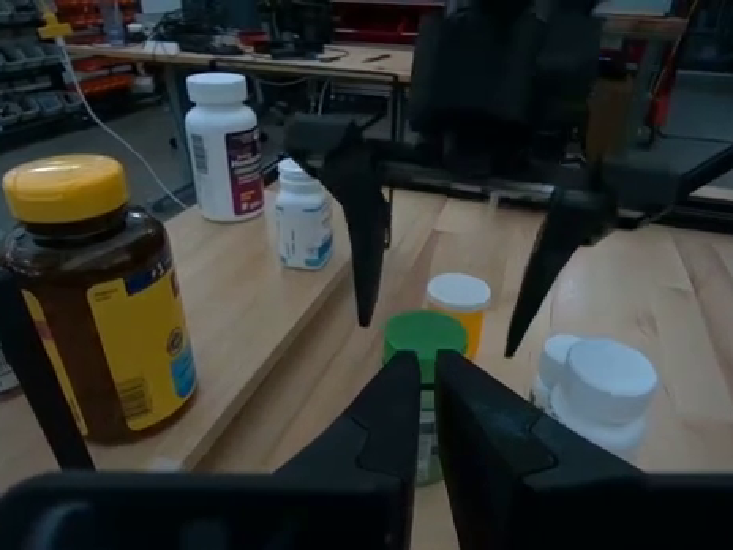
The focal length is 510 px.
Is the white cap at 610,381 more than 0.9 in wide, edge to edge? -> yep
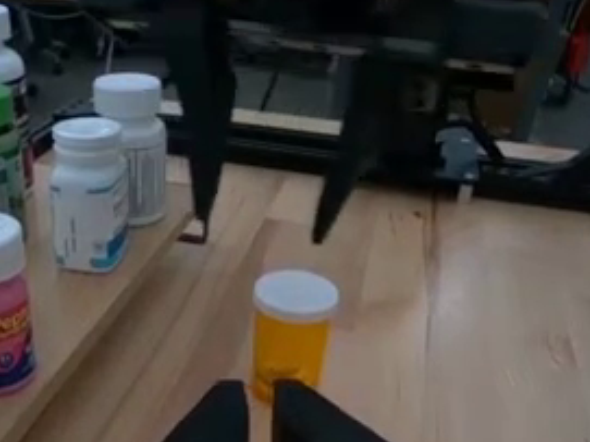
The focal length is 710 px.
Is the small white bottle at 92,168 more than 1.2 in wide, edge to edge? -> yep
